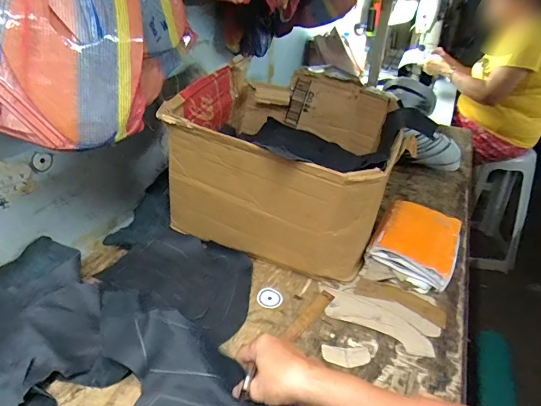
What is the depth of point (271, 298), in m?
0.605
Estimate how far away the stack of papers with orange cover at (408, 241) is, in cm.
71.0
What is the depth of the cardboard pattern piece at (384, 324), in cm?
58.7
